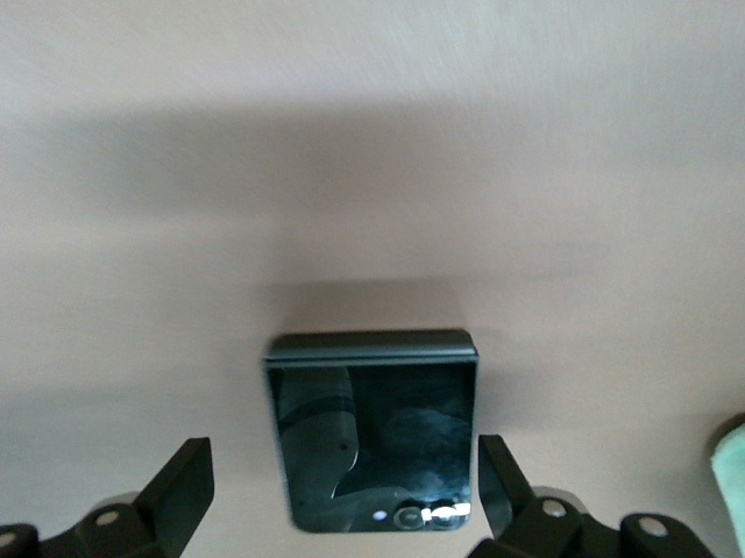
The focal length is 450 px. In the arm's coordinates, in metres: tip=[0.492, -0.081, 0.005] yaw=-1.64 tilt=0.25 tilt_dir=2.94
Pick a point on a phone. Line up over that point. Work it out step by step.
Phone: pixel (375, 429)
Spot straight below the gripper: (345, 444)
Offset right in the image ≈ 0.011 m
Offset up in the image ≈ 0.009 m
Image right, in the arm's axes = (cos(yaw), sin(yaw)) = (cos(-1.64), sin(-1.64)) = (-0.069, -0.998)
Image up, in the arm's axes = (-sin(yaw), cos(yaw)) = (0.998, -0.069)
Move = offset right × image right + offset up × image up = 0.011 × (-0.069, -0.998) + 0.009 × (0.998, -0.069) = (0.008, -0.012) m
Goal = tip + move = (0.492, -0.081) + (0.008, -0.012) = (0.500, -0.093) m
Length of the move = √(0.008² + (-0.012)²) = 0.014 m
Lined up before the move (within 0.02 m)? 0.014 < 0.02, so yes
